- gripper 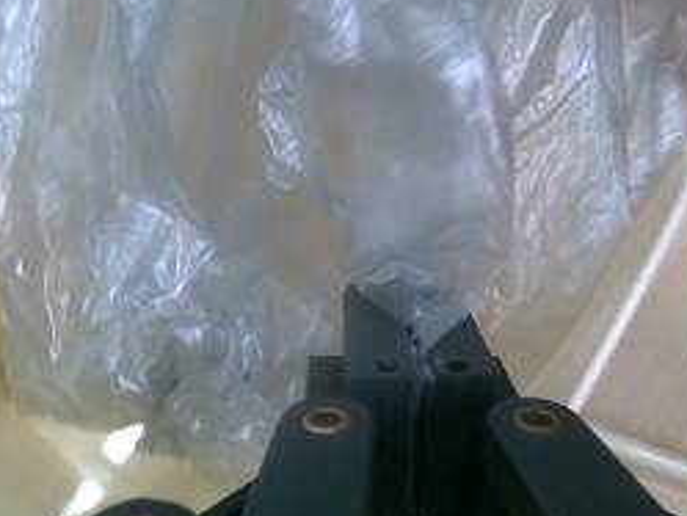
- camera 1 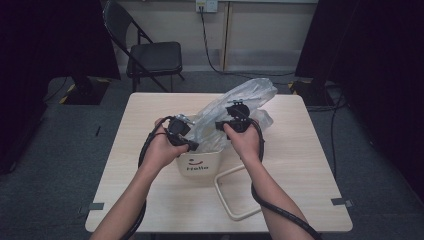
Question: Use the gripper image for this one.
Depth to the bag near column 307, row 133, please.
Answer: 109 millimetres.

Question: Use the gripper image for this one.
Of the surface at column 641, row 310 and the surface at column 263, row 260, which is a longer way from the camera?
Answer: The surface at column 641, row 310.

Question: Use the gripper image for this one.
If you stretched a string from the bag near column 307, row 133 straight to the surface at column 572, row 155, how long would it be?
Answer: 50 millimetres.

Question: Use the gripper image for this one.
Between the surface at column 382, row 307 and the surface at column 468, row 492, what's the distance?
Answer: 31 millimetres.

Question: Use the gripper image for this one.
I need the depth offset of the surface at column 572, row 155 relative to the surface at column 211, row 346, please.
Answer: -38 millimetres.

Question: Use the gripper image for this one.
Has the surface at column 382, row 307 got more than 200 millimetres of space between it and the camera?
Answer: Nope.

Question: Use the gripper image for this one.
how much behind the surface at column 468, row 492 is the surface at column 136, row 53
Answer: 66 millimetres.

